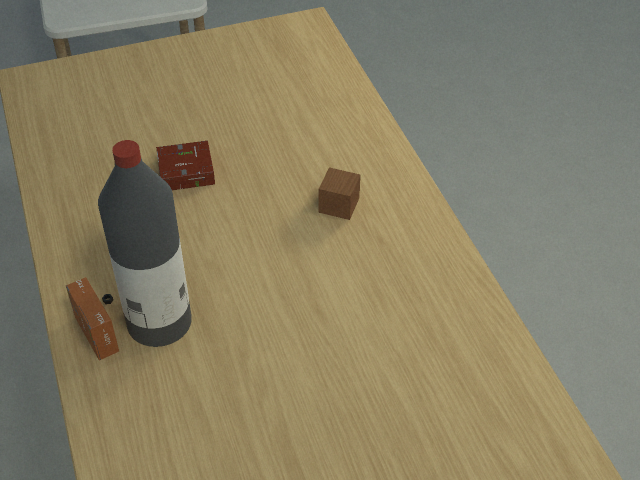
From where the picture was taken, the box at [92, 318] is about 120 centimeters away.
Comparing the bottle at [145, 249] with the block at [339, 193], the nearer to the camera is the bottle.
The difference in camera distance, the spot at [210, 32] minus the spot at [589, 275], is -76 centimeters.
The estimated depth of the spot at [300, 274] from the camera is 134 centimeters.
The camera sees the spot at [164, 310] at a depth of 120 centimeters.
